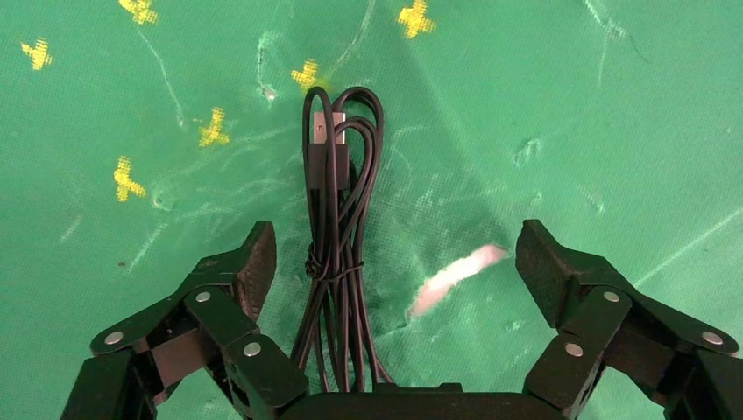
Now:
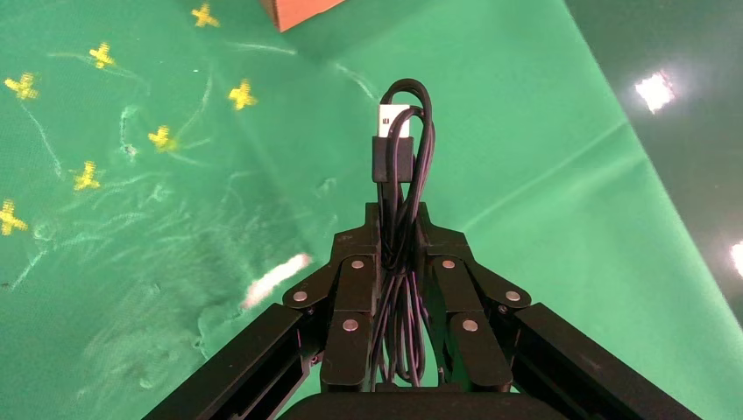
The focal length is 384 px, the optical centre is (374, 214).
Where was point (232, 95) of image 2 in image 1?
[402, 17]
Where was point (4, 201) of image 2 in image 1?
[119, 158]
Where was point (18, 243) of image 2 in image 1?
[135, 213]
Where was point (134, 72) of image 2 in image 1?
out of view
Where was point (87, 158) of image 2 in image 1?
[215, 104]
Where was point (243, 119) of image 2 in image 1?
[415, 51]
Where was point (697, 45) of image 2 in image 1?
out of view
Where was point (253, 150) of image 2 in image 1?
[429, 95]
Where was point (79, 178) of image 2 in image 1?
[205, 131]
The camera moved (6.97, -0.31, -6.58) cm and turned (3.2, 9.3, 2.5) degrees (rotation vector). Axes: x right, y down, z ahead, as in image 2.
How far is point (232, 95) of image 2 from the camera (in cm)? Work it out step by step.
In image 1: (402, 17)
Lens distortion: small
Without the rotation = (402, 17) rotated by (-3.2, -9.3, -2.5) degrees = (332, 43)
Parallax in x = 332 − 232 = 100 px
Pixels from centre = 332 − 374 = -42 px
Depth = (focal length × move right − pixels from centre × move ahead) ÷ parallax = (384 × 6.97 − (-42) × (-6.58)) ÷ 100 = (2676.48 − 276.36) ÷ 100 = 2400.12 ÷ 100 = 24.0 cm
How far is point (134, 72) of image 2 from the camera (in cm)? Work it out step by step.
In image 1: out of view, so can't triangulate
Depth ≈ 22.7 cm
